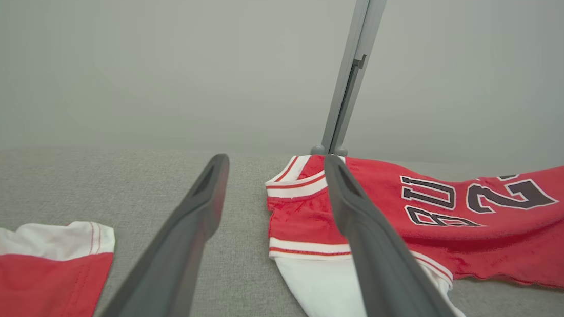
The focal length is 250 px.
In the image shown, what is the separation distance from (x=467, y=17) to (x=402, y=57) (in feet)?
0.59

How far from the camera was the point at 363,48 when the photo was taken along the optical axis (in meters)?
0.60

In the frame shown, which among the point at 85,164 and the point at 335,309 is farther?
the point at 85,164

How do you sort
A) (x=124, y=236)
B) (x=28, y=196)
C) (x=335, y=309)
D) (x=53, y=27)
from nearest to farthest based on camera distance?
(x=335, y=309)
(x=124, y=236)
(x=28, y=196)
(x=53, y=27)

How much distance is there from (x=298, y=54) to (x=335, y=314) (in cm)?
55.0

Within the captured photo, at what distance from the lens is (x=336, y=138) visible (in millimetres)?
732

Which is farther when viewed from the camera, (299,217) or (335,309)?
(299,217)

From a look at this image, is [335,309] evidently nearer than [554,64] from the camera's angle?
Yes

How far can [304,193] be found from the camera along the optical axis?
27.3 centimetres

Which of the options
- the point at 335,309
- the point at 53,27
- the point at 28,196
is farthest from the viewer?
the point at 53,27

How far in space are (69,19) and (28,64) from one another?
0.506 ft

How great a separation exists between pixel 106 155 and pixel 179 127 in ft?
1.05

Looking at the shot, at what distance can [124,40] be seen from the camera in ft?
1.78

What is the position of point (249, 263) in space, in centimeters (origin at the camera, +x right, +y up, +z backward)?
(-2.7, -9.0, -21.9)

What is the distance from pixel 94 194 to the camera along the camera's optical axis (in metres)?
0.27

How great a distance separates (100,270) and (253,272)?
4.59 inches

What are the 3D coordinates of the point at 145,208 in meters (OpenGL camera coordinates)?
(-0.140, -0.051, -0.260)

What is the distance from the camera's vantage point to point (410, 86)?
0.66 metres

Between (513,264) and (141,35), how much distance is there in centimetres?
72.1

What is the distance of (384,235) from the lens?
0.229ft

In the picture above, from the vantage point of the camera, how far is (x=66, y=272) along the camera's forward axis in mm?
181

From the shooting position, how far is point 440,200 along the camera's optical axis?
0.28 m

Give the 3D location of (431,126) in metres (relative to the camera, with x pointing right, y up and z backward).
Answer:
(0.443, 0.096, -0.731)
